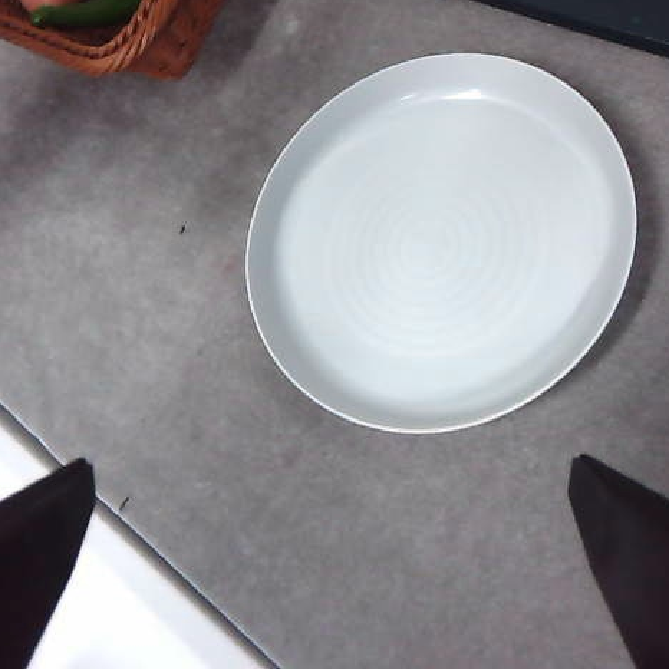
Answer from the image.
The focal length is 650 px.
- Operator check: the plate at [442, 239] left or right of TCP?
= right
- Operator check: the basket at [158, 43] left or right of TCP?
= left
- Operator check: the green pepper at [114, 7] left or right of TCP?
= left
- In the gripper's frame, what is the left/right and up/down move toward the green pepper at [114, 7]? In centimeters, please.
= left 13.3 / up 10.8
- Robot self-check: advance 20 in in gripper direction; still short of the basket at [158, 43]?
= nope
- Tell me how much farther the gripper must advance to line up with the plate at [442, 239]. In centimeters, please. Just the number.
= 20.4
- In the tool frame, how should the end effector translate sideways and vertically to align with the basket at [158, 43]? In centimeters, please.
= left 10.0 / up 8.6
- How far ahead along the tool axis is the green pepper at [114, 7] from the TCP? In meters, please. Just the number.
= 0.336
